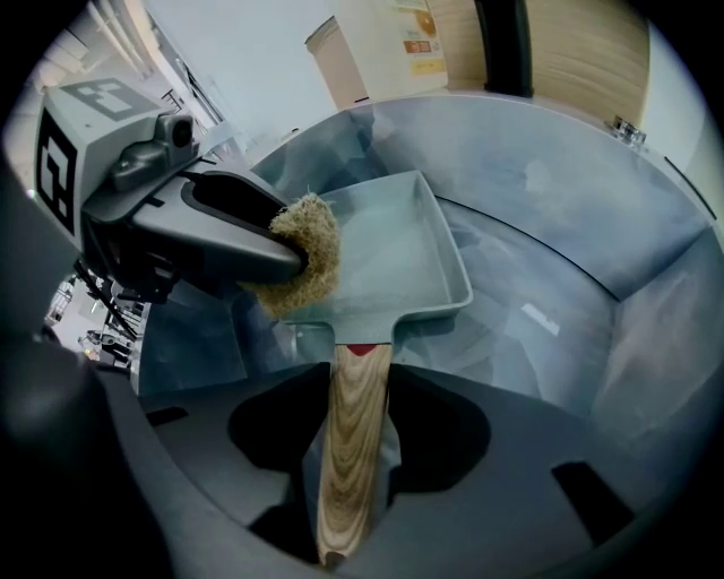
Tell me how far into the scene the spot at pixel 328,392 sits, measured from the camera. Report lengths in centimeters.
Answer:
9.6
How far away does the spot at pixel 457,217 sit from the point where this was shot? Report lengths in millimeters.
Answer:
191
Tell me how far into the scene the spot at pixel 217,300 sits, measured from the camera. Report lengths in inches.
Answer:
8.5
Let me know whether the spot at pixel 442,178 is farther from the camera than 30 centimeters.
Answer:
No
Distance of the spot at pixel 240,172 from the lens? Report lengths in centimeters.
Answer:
10.4
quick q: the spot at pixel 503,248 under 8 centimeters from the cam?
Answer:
No
